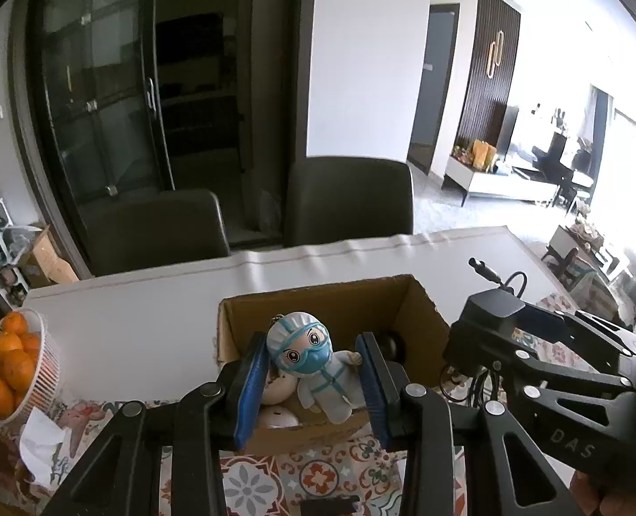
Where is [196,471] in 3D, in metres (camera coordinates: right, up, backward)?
(-0.027, -0.047, -0.042)

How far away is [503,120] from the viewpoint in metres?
2.21

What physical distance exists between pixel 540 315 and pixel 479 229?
0.69m

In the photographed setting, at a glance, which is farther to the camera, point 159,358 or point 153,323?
point 153,323

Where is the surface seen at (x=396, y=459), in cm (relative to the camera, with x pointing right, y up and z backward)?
(10.7, -26.8, -27.9)

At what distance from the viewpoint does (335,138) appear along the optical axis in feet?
4.25

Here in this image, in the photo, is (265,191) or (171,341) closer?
(171,341)

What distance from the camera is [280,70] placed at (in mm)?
1149

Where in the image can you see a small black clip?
(329,508)

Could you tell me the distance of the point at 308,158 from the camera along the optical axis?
2.328 feet

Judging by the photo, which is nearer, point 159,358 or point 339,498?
point 339,498

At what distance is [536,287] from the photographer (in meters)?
0.55

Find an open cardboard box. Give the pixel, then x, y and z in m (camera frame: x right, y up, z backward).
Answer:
(422, 307), at (0.127, -0.059, -0.311)

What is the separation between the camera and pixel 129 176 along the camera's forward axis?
3.836 feet

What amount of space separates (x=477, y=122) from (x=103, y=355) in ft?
10.41

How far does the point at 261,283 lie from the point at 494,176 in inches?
105.45

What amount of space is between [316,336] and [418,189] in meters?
2.79

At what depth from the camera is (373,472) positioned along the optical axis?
26.6cm

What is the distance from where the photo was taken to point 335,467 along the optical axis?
0.27m
